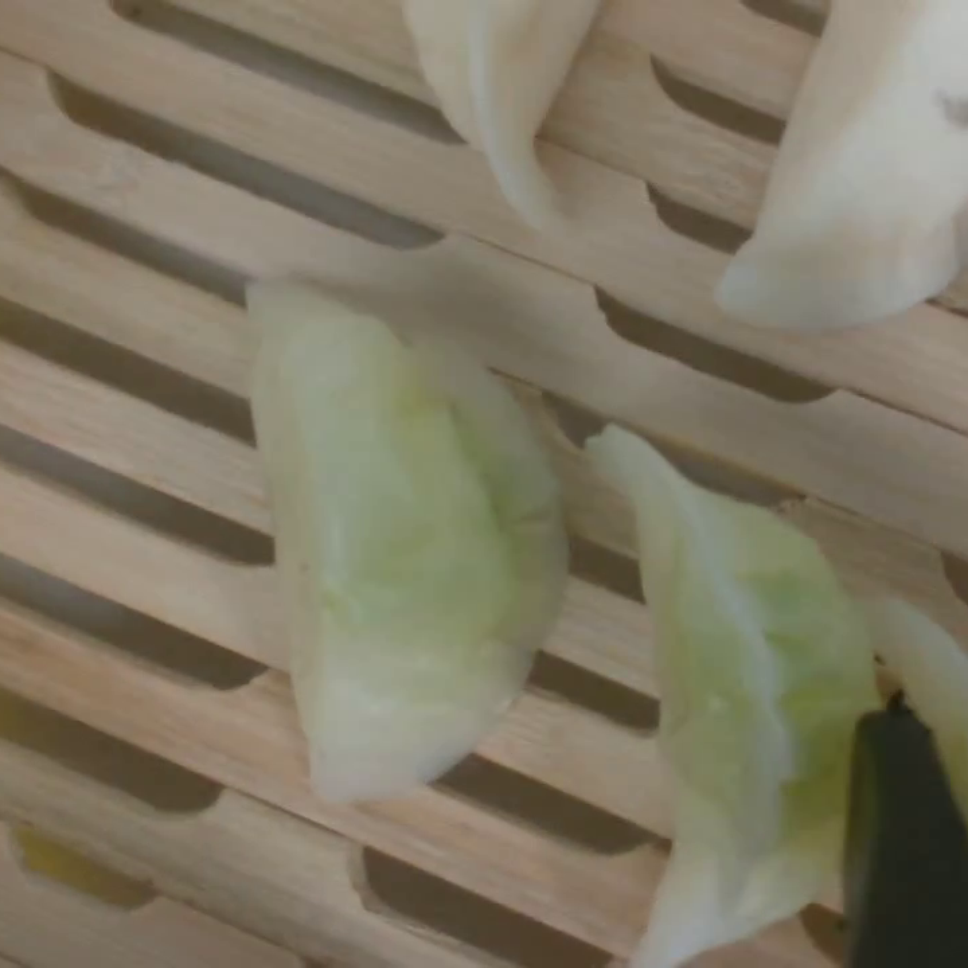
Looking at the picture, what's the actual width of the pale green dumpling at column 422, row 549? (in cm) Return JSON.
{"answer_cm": 3.1}
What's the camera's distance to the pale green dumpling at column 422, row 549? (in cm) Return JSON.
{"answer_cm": 12.0}
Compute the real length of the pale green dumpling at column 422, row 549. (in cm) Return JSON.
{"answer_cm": 4.8}
